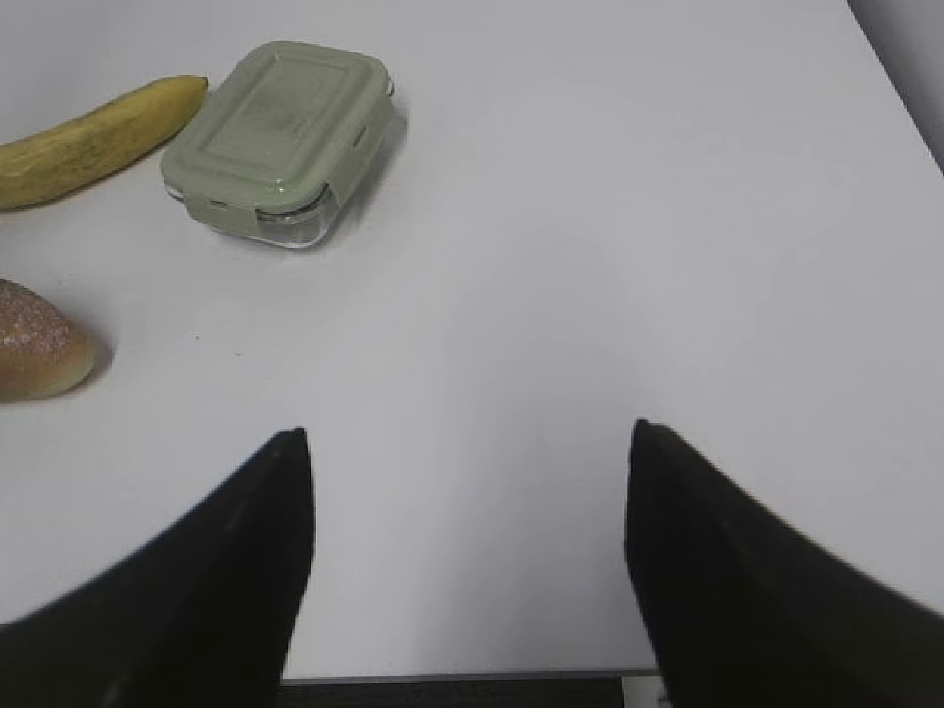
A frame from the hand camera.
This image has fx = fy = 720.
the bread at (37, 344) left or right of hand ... left
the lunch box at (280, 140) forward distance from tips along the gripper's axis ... 32.8cm
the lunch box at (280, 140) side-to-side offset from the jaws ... 10.1cm left
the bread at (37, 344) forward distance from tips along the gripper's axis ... 23.4cm
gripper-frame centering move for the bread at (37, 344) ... 21.0cm left; 8.5cm down
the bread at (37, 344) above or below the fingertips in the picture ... above
